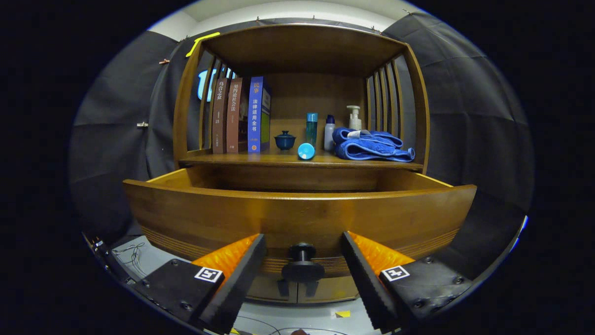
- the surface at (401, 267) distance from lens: 6.0 cm.
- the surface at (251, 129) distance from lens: 44.1 cm.
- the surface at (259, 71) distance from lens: 51.7 cm.
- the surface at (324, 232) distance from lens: 13.7 cm.
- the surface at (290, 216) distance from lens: 13.4 cm.
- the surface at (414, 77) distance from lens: 23.8 cm.
